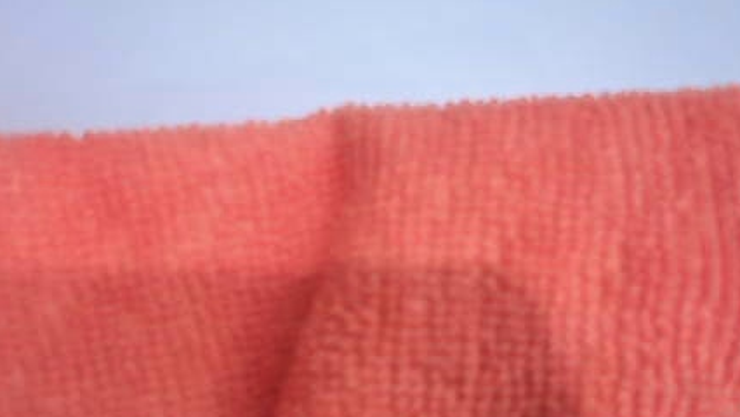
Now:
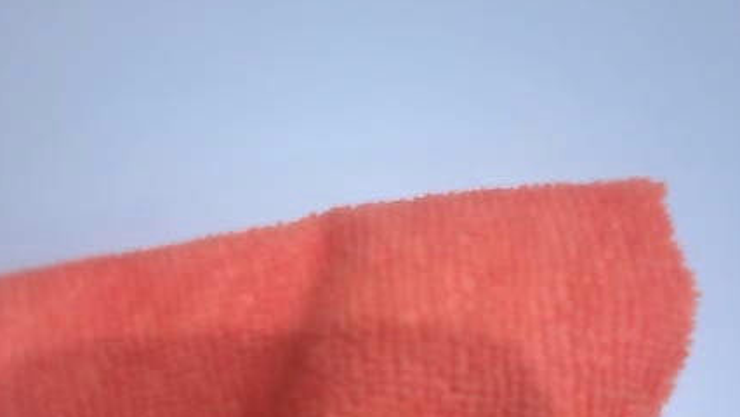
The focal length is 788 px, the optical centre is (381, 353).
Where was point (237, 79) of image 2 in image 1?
out of view
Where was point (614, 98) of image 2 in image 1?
out of view
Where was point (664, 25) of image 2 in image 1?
out of view
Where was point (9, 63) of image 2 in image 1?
out of view
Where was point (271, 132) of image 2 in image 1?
out of view
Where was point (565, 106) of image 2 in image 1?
out of view
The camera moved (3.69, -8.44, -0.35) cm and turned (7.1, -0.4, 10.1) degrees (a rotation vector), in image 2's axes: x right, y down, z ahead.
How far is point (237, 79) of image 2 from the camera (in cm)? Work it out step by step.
Match in image 1: out of view, so can't triangulate
Depth by eye ≈ 18.0 cm
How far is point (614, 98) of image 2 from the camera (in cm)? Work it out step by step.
Match in image 1: out of view, so can't triangulate
Depth by eye ≈ 19.0 cm
